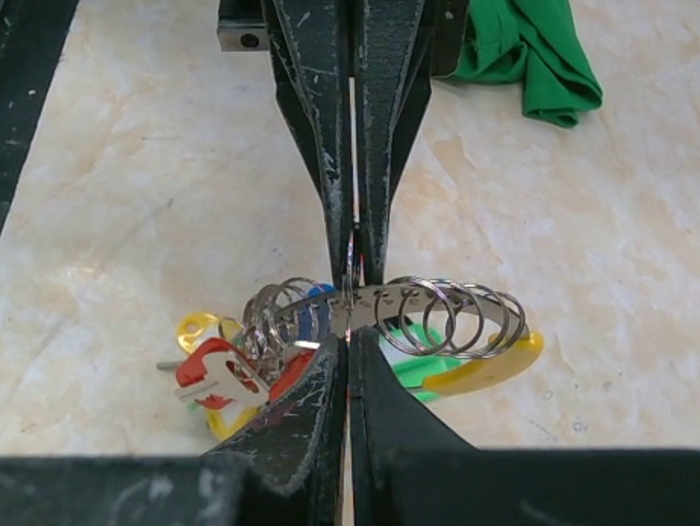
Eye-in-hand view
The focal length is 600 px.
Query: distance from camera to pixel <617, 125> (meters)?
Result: It's roughly 0.489 m from the lens.
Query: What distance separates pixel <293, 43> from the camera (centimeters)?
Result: About 14.1 cm.
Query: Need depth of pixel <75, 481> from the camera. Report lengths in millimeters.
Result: It's about 33 mm away.
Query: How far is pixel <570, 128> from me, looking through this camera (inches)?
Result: Pixel <570, 128> sits about 18.2 in away.
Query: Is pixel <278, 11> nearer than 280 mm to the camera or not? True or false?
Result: True.
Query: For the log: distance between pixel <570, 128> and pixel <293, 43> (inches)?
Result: Somewhere around 14.8 in.
